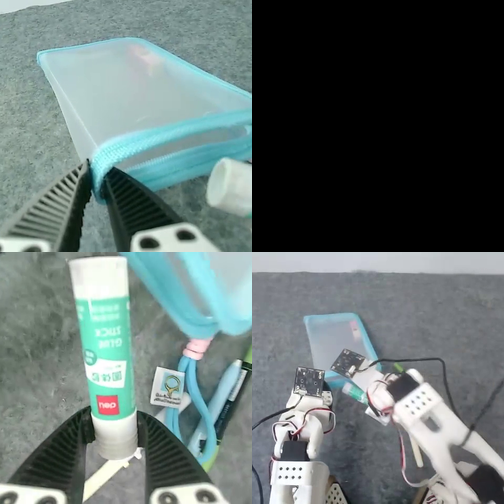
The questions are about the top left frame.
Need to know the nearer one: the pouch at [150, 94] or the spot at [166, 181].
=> spot at [166, 181]
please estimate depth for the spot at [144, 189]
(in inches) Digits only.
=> 3.9
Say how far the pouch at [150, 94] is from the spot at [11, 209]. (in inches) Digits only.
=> 5.7
